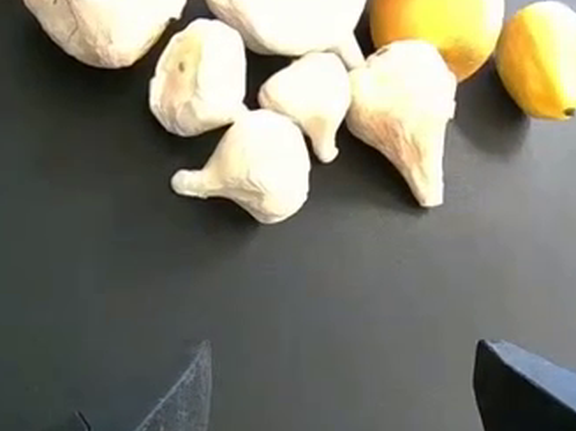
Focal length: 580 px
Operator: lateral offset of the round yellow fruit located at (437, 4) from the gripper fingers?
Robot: Right 1.7 in.
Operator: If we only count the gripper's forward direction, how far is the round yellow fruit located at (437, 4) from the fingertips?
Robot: 6.5 in.
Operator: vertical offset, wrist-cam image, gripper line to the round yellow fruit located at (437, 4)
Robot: Up 3.1 in.
